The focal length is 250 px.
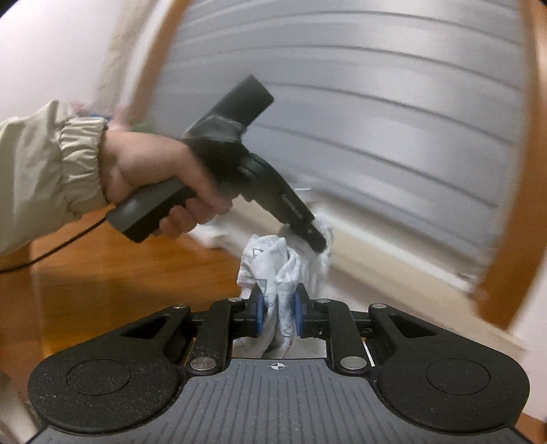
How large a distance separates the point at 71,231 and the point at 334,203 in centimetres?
59.2

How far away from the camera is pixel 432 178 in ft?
1.39

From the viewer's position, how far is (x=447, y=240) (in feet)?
1.34

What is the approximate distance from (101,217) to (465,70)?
875mm

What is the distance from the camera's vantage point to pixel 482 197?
1.185 ft

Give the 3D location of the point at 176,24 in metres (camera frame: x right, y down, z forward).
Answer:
(-0.554, -1.076, 0.974)

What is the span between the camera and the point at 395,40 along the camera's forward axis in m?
0.42

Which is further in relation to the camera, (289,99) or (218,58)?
(218,58)

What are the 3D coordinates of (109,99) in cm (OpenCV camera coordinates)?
(-101.5, -74.2, 113.6)

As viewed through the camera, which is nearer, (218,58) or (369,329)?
(369,329)

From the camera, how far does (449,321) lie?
1.016ft

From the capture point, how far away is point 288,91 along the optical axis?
605 mm

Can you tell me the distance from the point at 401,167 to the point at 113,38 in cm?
183.2

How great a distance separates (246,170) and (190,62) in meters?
0.99

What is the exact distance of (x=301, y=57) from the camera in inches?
22.61

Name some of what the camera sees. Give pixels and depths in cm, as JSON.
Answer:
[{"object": "wooden table", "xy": [103, 273], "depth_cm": 34.5}]

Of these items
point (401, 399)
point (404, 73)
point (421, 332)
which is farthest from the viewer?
point (404, 73)

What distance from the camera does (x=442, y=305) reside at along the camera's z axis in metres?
0.32
